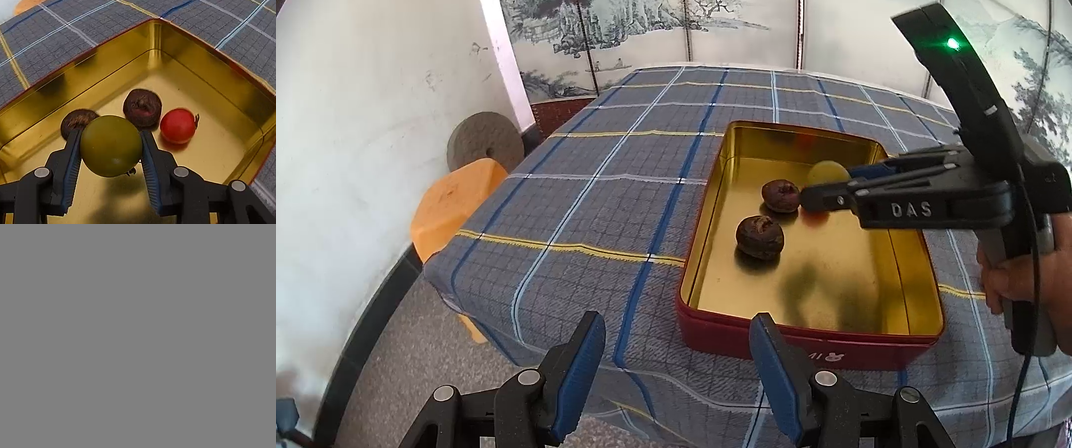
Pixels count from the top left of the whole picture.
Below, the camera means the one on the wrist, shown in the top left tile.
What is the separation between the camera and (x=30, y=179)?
0.225ft

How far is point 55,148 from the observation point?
18.2 cm

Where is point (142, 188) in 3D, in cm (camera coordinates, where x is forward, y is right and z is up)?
(16.2, 0.6, -6.6)

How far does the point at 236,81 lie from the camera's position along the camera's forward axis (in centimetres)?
17.1

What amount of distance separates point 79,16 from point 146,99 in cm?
22.4

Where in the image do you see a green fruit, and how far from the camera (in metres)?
(111, 145), 0.102 metres

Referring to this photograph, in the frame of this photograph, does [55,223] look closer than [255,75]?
Yes

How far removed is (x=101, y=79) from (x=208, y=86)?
122mm

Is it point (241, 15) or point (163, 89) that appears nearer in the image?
point (163, 89)

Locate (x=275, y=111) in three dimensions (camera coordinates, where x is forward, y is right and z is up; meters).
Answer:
(0.146, 0.124, -0.005)

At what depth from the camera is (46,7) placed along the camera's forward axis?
1.085ft

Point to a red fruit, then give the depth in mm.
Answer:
[178,126], 161 mm

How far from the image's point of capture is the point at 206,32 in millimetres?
262

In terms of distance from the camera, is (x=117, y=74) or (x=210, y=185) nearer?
(x=210, y=185)

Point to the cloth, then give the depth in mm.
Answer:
[207, 1], 309 mm

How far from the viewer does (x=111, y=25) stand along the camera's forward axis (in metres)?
0.280

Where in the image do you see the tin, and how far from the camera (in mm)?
(222, 58), 169 mm

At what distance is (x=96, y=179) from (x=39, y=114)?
90mm

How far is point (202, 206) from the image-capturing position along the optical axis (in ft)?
0.207

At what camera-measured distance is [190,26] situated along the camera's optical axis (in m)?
0.268

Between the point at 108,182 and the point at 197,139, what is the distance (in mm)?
90
